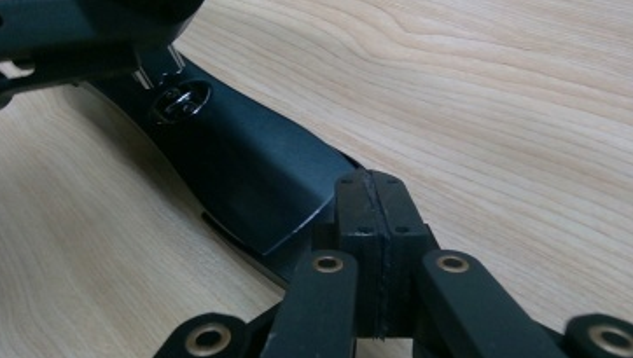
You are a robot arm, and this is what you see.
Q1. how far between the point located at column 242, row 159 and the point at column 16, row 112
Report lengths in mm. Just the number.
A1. 151

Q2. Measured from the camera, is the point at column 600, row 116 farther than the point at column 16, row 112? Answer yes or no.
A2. no

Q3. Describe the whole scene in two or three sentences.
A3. A dark, glossy object with a curved outline and a round emblem lies on a light surface with a wood-grain pattern. The black jaws of a gripper, with brass-coloured rings at their joints, reach in from the bottom of the view. Another black part juts in at the upper left.

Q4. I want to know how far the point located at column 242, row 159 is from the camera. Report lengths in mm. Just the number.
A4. 141

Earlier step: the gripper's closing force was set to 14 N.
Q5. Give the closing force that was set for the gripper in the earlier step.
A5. 14 N

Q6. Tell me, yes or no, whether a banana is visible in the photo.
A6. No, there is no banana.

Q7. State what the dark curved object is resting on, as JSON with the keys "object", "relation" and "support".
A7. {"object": "dark curved object", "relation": "on", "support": "light wood-grain surface"}

